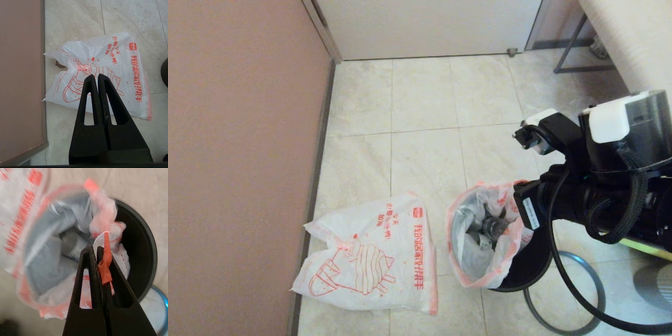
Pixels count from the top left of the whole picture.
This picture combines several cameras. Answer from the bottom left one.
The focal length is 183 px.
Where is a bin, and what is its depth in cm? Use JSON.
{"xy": [140, 250], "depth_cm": 38.2}
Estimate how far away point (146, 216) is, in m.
0.589
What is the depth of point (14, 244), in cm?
59.5
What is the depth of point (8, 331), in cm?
57.5
